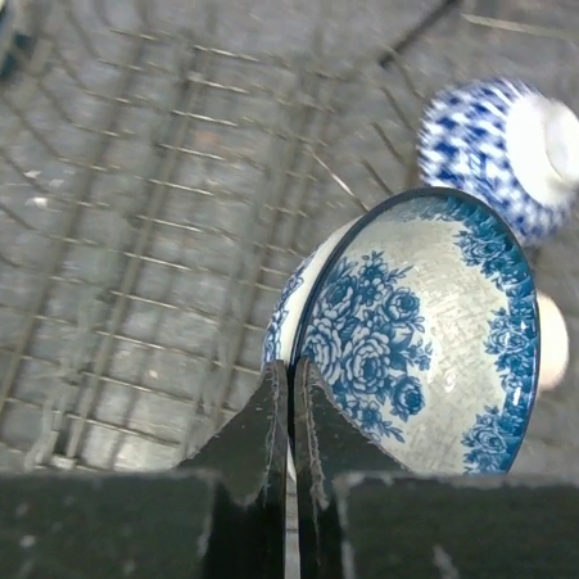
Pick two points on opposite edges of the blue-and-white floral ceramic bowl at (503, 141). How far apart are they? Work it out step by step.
Actual span: about 9.6 cm
Edge pixels: (430, 104), (574, 193)
Span in pixels = sqrt((574 - 430)^2 + (193 - 104)^2) = 169 px
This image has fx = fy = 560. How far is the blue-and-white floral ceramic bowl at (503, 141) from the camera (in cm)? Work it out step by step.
Depth = focal length * actual span / span in pixels = 560 * 9.6 / 169 = 31.8 cm
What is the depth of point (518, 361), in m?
0.209
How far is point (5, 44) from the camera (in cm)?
36.6
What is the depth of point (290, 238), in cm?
39.1
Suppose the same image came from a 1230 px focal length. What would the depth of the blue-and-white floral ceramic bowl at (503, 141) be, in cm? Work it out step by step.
Depth = focal length * actual span / span in pixels = 1230 * 9.6 / 169 = 69.9 cm
